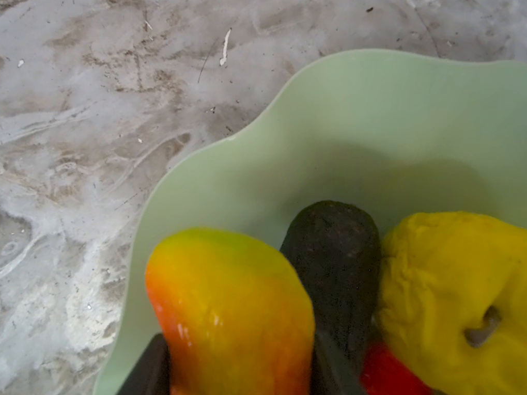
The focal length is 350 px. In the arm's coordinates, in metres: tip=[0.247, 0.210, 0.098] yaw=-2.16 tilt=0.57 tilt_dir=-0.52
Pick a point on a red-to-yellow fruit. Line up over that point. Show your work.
Red-to-yellow fruit: at (229, 299)
Spot straight below the gripper: (237, 351)
Gap right in the picture ~ -0.001 m
Gap up in the picture ~ 0.017 m
Picture right, in the arm's axes = (cos(yaw), sin(yaw)) = (cos(-2.16), sin(-2.16)) = (-0.556, -0.831)
Picture up, in the arm's axes = (-sin(yaw), cos(yaw)) = (0.831, -0.556)
Move = gap right * picture right + gap up * picture up = -0.001 * (-0.556, -0.831) + 0.017 * (0.831, -0.556) = (0.015, -0.009) m
Target = tip + move = (0.247, 0.210) + (0.015, -0.009) = (0.262, 0.201) m
Length of the move = sqrt(0.015**2 + (-0.009)**2) = 0.017 m
Lined up before moving (within 0.02 m)? 0.017 < 0.02, so yes
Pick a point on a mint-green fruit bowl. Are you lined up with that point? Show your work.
Mint-green fruit bowl: at (394, 133)
Spot straight below the gripper: (237, 351)
Gap right in the picture ~ 0.062 m
Gap up in the picture ~ 0.062 m
Picture right, in the arm's axes = (cos(yaw), sin(yaw)) = (cos(-2.16), sin(-2.16)) = (-0.556, -0.831)
Picture up, in the arm's axes = (-sin(yaw), cos(yaw)) = (0.831, -0.556)
Move = gap right * picture right + gap up * picture up = 0.062 * (-0.556, -0.831) + 0.062 * (0.831, -0.556) = (0.017, -0.086) m
Target = tip + move = (0.247, 0.210) + (0.017, -0.086) = (0.264, 0.124) m
Length of the move = sqrt(0.017**2 + (-0.086)**2) = 0.088 m
Lined up (within 0.02 m)? 0.088 >= 0.02, so no
